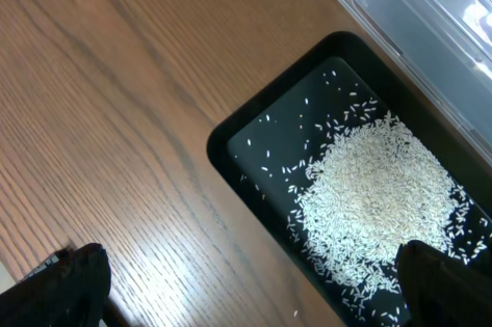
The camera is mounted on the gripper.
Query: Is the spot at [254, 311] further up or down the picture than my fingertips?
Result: The spot at [254, 311] is further down in the picture.
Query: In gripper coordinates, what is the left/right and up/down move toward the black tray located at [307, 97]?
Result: Shift 58 millimeters right and 43 millimeters down.
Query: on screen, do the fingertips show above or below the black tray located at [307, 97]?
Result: In the photo, the fingertips are below the black tray located at [307, 97].
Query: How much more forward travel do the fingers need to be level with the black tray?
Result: Approx. 269 millimeters.
